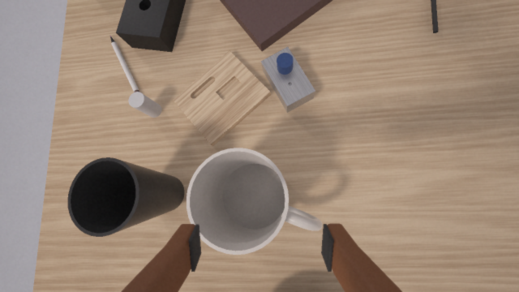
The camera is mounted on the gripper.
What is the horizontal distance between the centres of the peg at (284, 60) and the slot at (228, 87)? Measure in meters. Around 0.08 m.
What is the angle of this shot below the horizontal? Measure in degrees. Around 78 deg.
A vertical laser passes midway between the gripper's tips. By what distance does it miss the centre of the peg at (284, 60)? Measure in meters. Around 0.18 m.
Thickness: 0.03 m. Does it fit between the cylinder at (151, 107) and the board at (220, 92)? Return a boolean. False
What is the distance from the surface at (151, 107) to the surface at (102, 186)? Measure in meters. Around 0.12 m.
